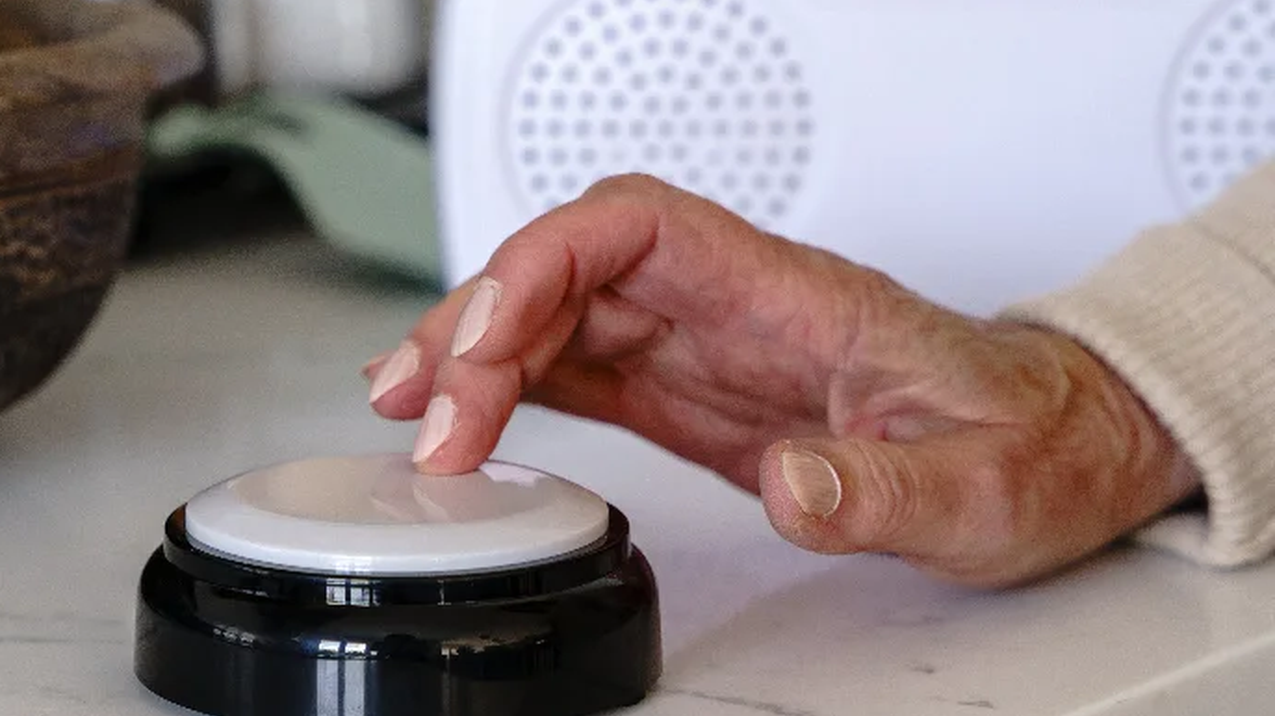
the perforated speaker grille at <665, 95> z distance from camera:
81.9 centimetres
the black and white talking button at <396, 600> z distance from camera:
56.8 centimetres
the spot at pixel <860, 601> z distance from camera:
64.1 centimetres
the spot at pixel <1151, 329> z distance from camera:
67.9 centimetres
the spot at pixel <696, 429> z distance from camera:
69.5 centimetres
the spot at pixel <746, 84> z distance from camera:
81.4 centimetres
